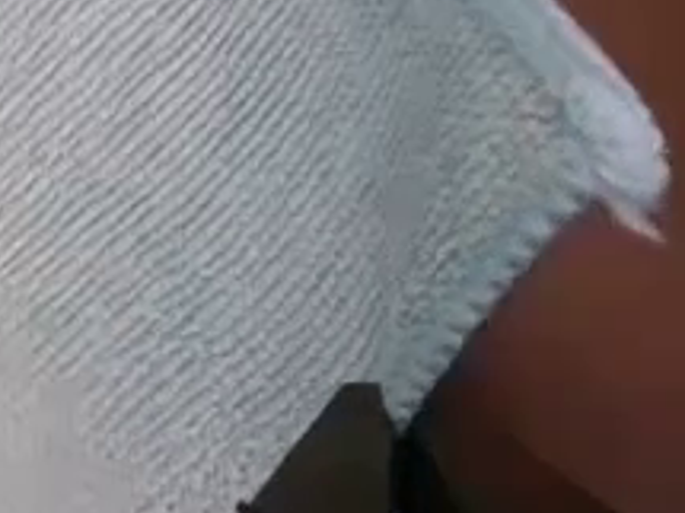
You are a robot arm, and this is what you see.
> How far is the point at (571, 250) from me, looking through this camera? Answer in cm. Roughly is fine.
Depth: 15 cm.
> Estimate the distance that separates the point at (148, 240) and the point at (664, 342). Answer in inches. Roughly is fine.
Somewhere around 3 in.
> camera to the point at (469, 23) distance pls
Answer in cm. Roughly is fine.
Around 15 cm.
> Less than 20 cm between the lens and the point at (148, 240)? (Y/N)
Y
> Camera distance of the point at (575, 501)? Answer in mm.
Maybe 78 mm.
